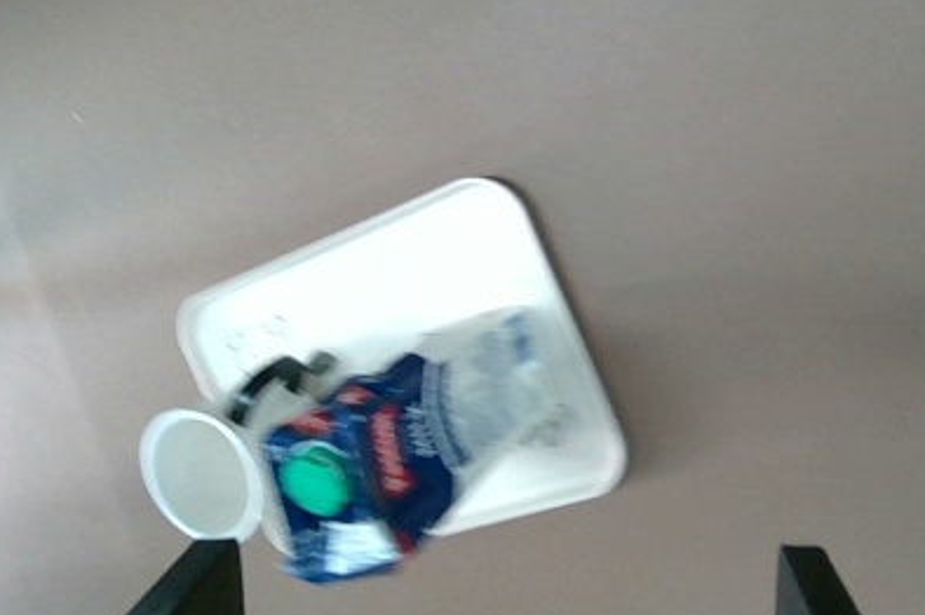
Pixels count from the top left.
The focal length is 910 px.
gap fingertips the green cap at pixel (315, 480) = 0.279 metres
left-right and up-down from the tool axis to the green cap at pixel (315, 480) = left by 0.107 metres; down by 0.080 metres
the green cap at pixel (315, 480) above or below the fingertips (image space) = above
